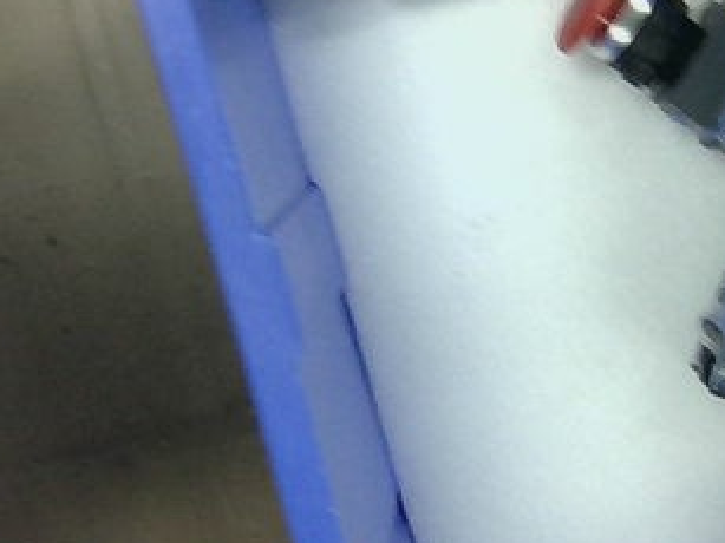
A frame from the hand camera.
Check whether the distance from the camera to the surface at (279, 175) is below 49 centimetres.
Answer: Yes
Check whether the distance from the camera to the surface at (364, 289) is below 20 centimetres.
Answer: No
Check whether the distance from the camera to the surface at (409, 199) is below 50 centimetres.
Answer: Yes
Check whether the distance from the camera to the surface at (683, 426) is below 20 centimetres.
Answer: No
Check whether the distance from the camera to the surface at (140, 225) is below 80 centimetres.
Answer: Yes
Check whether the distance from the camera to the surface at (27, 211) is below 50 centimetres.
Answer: Yes
